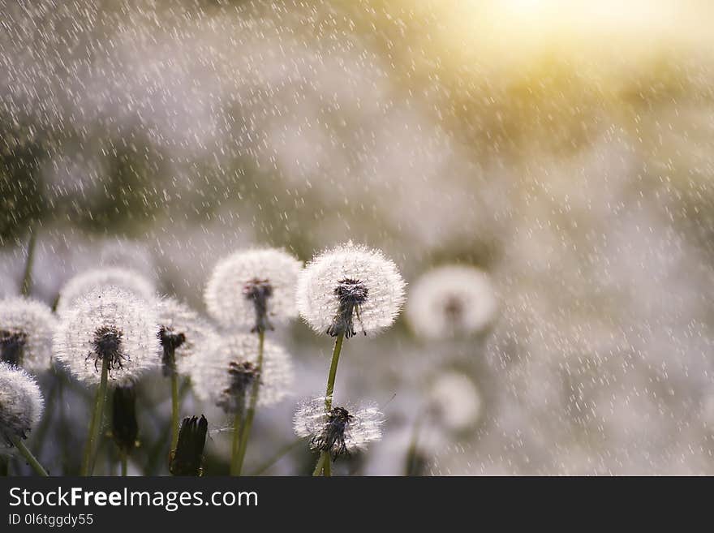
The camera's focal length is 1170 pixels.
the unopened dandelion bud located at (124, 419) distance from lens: 18.9 inches.
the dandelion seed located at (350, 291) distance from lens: 21.0 inches.
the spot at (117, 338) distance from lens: 19.6 inches.
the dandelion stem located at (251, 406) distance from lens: 18.4 inches.
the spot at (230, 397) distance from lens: 18.9 inches.
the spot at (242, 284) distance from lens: 21.2 inches.
